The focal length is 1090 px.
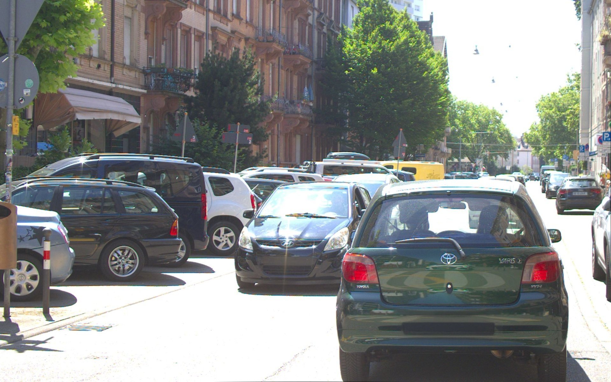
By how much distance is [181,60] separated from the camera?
45.3 metres

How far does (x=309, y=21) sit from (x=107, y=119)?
36356 millimetres

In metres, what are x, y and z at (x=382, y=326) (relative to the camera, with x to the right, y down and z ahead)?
(0.53, 0.94, 7.37)

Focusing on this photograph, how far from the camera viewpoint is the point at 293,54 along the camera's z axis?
62.8m

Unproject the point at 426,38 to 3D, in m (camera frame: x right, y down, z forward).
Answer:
(8.25, -9.86, 73.02)

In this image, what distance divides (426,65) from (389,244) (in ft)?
212

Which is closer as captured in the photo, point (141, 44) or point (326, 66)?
point (141, 44)

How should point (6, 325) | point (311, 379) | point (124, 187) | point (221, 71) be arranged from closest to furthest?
point (311, 379), point (6, 325), point (124, 187), point (221, 71)

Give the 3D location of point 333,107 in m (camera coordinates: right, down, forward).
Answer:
(2.07, -5.53, 76.51)

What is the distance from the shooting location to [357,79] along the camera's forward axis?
71998mm

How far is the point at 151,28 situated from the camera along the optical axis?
1664 inches

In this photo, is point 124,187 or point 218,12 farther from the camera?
point 218,12

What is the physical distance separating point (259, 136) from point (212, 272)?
18.9 m

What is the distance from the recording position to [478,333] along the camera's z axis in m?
7.22

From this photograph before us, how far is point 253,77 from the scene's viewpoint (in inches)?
1743

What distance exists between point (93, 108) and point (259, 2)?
2542 cm

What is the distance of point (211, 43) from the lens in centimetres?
4955

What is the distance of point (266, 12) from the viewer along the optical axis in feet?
196

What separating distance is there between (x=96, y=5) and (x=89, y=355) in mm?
15767

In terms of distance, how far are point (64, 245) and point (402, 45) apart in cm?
5902

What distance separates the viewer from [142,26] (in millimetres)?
40919

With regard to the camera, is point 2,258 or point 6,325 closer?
point 6,325

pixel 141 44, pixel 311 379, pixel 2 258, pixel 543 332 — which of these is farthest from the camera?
pixel 141 44
